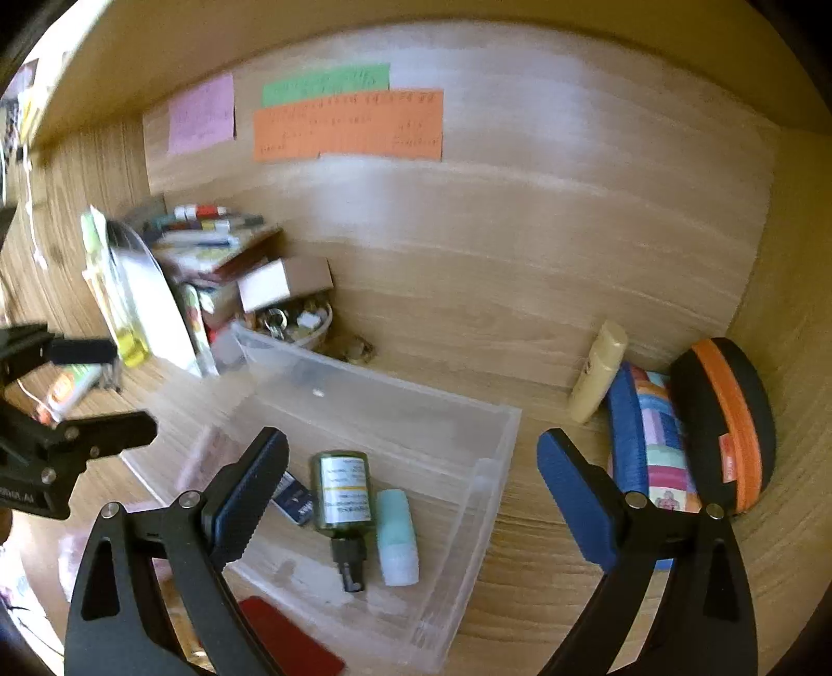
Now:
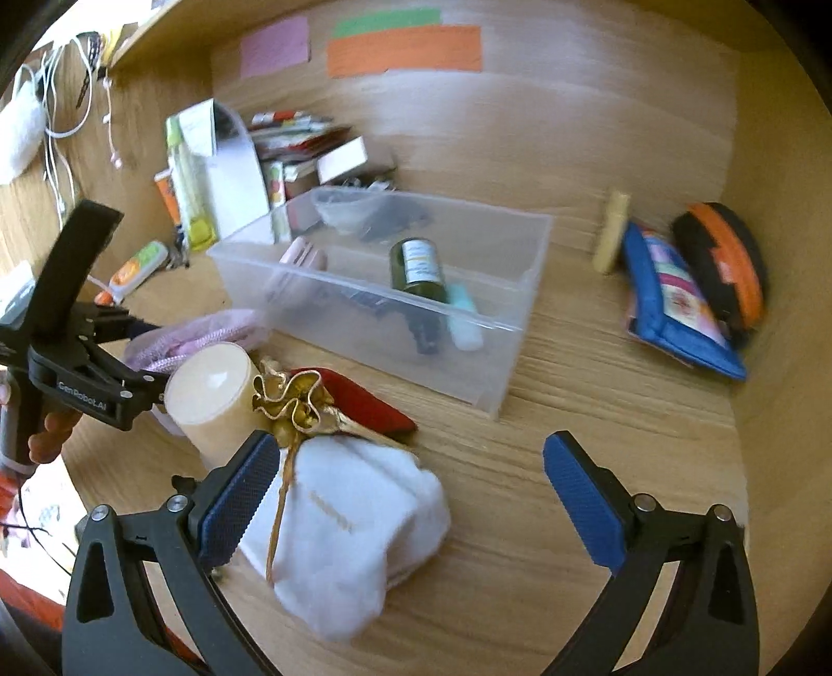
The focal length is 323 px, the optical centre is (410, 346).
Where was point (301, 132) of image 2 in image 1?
[217, 246]
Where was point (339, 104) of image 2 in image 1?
[268, 197]
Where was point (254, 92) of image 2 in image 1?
[180, 174]
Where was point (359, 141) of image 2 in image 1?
[282, 266]
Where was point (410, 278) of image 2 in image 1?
[329, 517]
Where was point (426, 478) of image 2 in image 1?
out of view
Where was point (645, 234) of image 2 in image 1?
[636, 388]
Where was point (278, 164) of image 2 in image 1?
[193, 289]
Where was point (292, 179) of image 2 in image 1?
[209, 309]
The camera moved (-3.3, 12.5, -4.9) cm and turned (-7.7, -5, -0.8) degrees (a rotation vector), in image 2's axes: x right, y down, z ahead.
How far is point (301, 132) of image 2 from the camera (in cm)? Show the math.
Same point in image 1: (217, 246)
Lens distortion: too large to triangulate
Estimated depth ≈ 31.8 cm
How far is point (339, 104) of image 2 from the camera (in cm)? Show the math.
Same point in image 1: (268, 197)
Lens distortion: too large to triangulate
Estimated depth ≈ 34.4 cm
